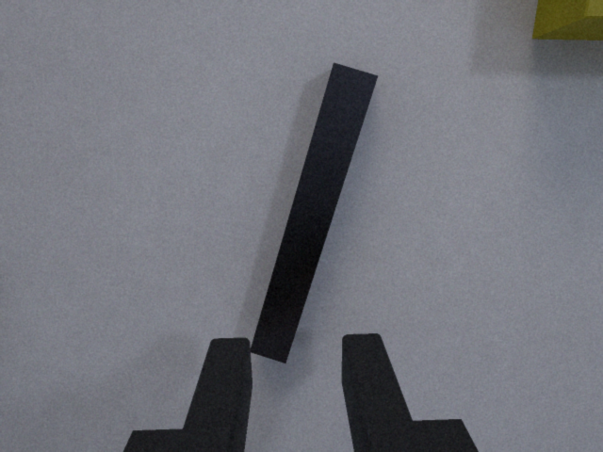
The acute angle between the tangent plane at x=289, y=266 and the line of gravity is 90°.
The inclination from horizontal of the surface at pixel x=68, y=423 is 0°.
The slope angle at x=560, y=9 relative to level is 90°.
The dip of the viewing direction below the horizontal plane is 74°.
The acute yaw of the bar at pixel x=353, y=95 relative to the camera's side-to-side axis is 74°.
